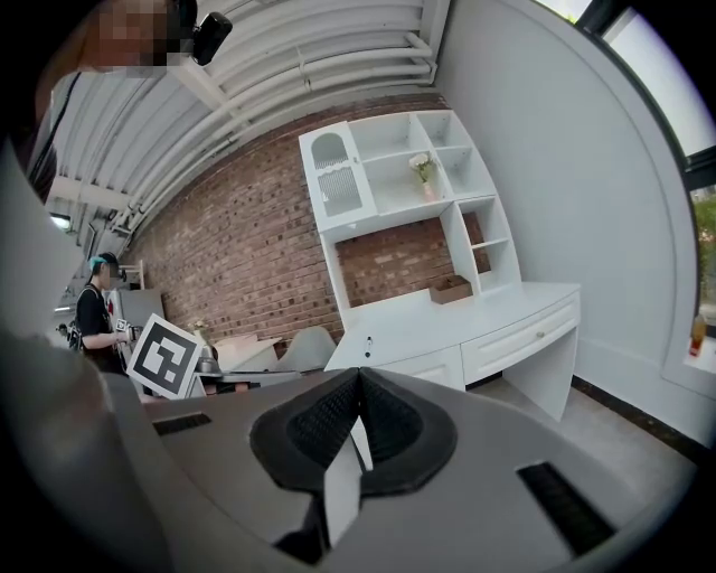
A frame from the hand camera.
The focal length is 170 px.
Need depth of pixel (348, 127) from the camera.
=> 30.3 inches
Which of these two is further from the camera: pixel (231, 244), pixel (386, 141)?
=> Pixel (231, 244)
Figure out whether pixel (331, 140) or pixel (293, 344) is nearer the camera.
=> Pixel (331, 140)
